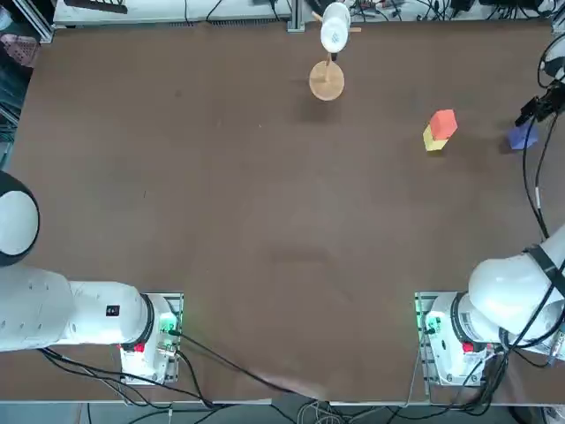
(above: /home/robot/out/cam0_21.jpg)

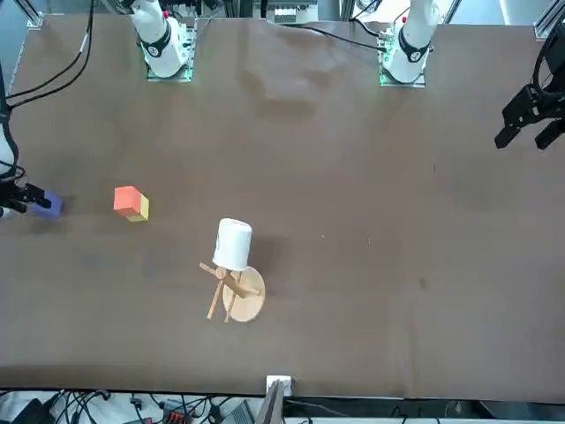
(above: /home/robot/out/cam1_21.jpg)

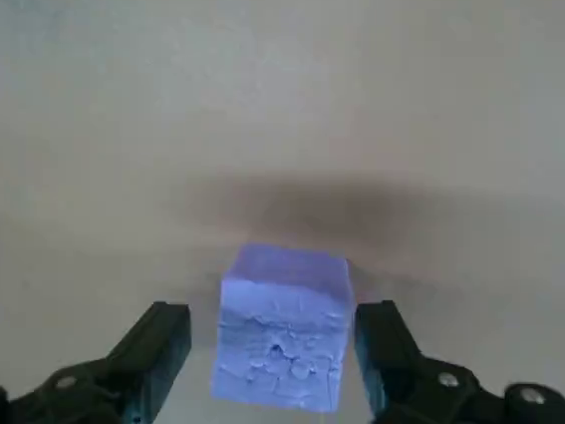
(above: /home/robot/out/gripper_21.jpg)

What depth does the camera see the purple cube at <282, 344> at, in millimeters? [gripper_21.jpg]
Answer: The estimated depth of the purple cube at <282, 344> from the camera is 170 millimeters.
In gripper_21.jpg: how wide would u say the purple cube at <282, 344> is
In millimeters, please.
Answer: In reality, the purple cube at <282, 344> is 57 millimeters wide.
